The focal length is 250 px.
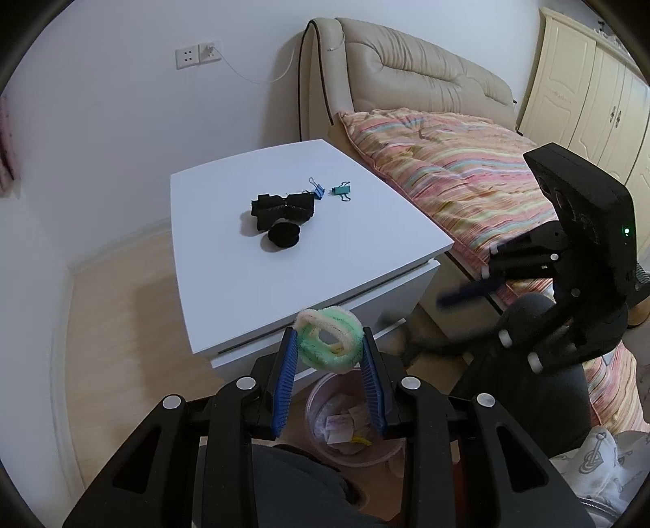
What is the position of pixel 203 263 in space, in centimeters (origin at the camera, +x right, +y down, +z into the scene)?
(-14.3, -1.4, 26.2)

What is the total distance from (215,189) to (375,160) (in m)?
0.494

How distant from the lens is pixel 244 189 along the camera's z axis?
36.3cm

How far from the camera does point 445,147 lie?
61.3 cm

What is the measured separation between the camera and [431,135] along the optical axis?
66.4 cm

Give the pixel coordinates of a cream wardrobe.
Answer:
(589, 94)

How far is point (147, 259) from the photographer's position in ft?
2.882

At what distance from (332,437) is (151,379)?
0.570 m

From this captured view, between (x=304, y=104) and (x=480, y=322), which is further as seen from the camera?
(x=304, y=104)

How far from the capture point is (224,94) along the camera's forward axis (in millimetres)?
704

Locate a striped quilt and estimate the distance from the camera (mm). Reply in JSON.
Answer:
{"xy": [459, 179], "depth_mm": 570}

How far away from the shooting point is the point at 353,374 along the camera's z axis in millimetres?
496

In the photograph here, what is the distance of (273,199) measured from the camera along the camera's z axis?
288mm

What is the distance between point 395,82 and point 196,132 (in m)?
0.784

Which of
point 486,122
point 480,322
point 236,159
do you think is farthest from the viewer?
point 486,122

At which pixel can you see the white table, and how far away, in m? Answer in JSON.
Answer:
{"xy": [284, 260], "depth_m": 0.274}

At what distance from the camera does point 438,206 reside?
542 millimetres

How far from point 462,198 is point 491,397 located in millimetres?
596

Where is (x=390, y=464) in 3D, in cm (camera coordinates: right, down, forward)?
(15.6, 47.5, 48.3)

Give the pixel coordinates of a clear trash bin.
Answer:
(352, 423)

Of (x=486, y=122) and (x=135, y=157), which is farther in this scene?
(x=486, y=122)
